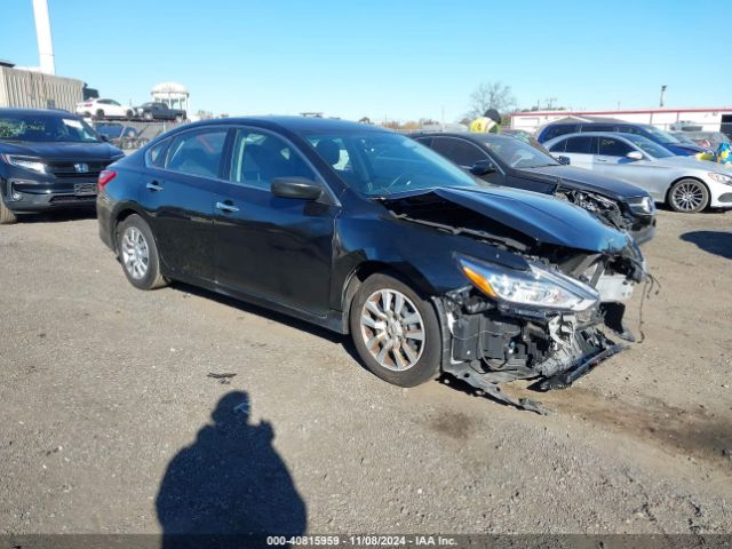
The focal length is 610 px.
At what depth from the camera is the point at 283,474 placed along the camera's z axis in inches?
121

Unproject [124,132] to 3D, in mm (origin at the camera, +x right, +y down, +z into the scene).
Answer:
(-9257, -5449, 23250)

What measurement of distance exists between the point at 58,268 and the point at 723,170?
1171 cm

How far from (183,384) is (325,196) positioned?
159 centimetres

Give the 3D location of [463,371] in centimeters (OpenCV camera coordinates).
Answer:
(59, 59, 370)

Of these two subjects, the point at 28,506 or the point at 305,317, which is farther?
the point at 305,317

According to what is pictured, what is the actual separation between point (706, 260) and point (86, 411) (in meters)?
7.48

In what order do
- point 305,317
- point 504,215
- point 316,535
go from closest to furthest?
point 316,535 → point 504,215 → point 305,317

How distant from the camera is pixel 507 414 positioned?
371 cm

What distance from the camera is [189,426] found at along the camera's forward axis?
3.49 meters

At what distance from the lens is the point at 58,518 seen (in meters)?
2.70

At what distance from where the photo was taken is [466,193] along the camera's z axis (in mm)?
4117

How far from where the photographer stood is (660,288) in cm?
650

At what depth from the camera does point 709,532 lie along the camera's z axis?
270 centimetres

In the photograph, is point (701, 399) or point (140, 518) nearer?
point (140, 518)

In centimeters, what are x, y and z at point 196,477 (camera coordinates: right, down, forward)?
(-84, 101, 302)

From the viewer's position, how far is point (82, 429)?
11.2ft

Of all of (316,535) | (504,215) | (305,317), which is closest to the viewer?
(316,535)

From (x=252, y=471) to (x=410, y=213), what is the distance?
189 centimetres

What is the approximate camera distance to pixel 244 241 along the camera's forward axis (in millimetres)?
4691

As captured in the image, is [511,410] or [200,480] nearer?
[200,480]

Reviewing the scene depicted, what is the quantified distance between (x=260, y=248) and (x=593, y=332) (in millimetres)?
2443

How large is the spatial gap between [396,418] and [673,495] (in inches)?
58.8
